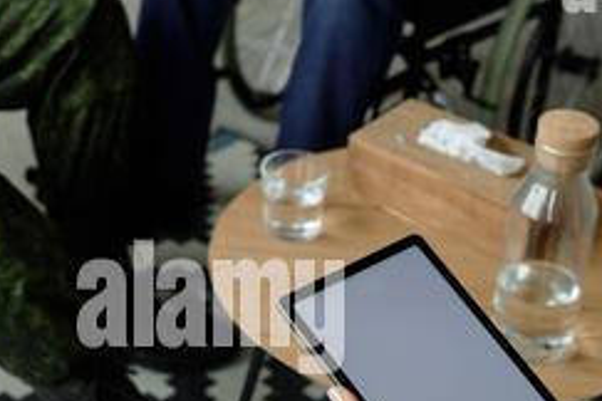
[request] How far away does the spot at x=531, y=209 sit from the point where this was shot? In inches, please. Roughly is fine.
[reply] 79 inches.
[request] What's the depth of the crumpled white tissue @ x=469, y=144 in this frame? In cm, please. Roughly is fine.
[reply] 213 centimetres.
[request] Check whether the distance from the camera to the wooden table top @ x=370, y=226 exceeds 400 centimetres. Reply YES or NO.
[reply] NO.
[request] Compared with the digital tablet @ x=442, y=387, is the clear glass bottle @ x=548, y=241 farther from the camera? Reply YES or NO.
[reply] YES.
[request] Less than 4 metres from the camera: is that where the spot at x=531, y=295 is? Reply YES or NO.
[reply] YES.
